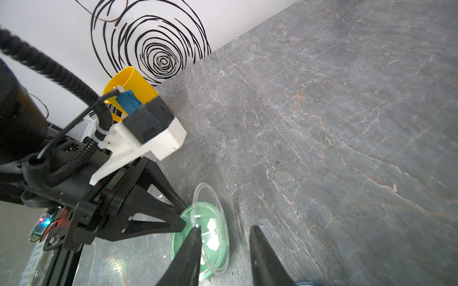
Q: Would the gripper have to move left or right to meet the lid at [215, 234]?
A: left
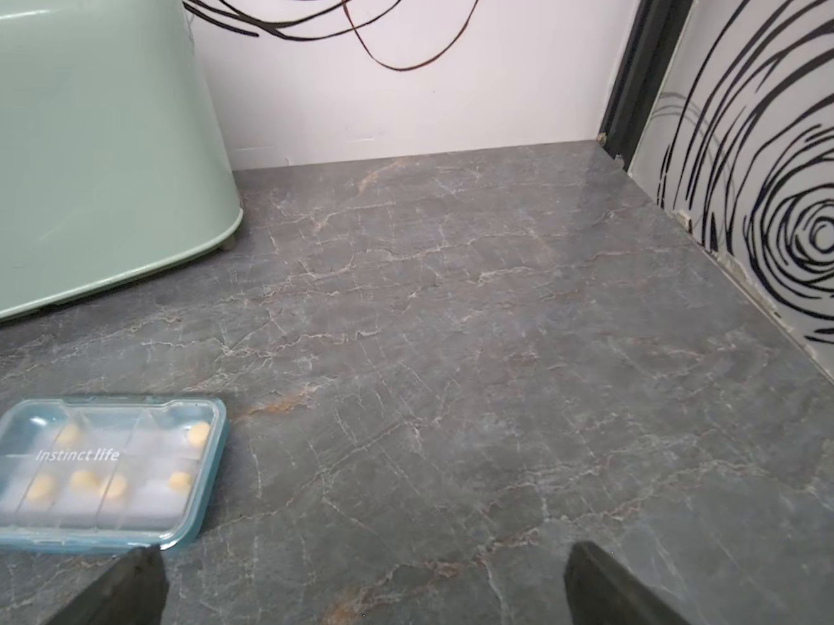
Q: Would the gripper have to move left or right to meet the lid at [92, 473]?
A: left
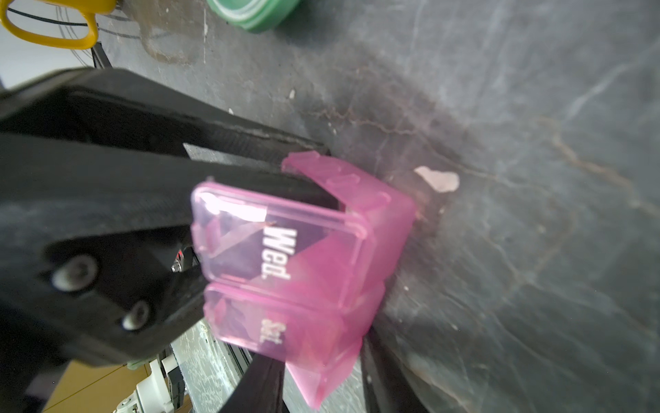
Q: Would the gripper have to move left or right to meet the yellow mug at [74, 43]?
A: left
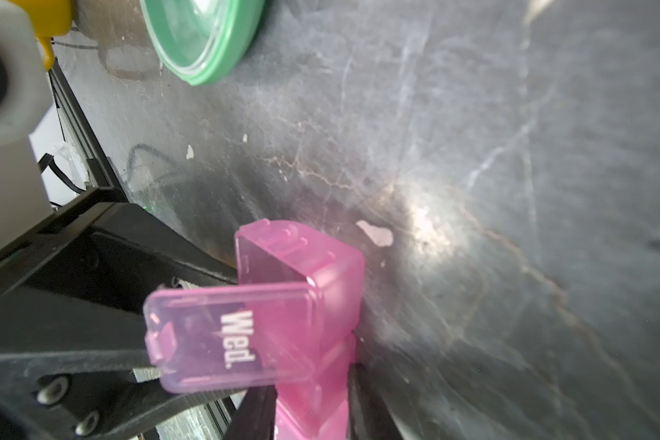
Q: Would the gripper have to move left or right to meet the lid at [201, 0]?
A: left
